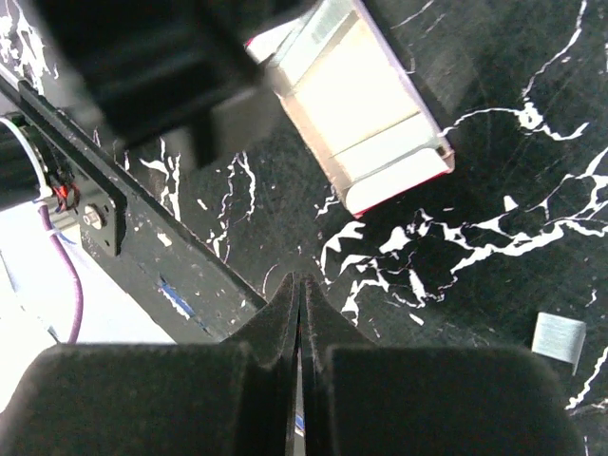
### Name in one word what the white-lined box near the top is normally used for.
Storage

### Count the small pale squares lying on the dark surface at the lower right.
One

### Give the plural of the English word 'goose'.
Geese

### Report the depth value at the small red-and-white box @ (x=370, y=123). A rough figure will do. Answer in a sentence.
The depth is 12 centimeters.

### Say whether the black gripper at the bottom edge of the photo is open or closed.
Closed

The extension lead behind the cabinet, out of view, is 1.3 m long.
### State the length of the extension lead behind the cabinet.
1.3 m

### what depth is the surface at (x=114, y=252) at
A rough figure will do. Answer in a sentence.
It's about 29 centimeters away.

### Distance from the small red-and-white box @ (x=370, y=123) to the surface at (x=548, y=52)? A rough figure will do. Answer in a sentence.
I get 5 centimeters.

